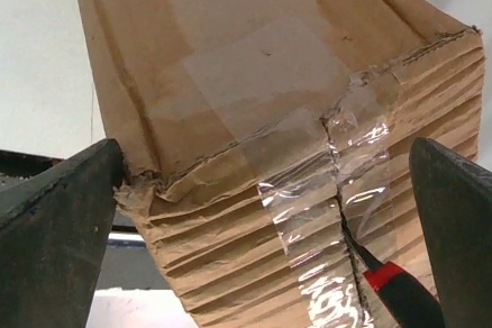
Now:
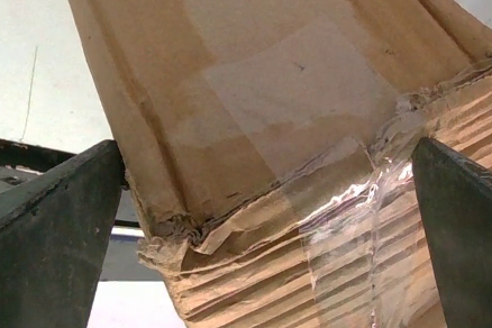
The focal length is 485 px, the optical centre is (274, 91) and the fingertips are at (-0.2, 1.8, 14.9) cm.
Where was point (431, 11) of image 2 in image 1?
[388, 2]
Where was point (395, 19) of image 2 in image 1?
[355, 11]
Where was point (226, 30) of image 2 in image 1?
[205, 28]
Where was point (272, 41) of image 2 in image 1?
[244, 34]
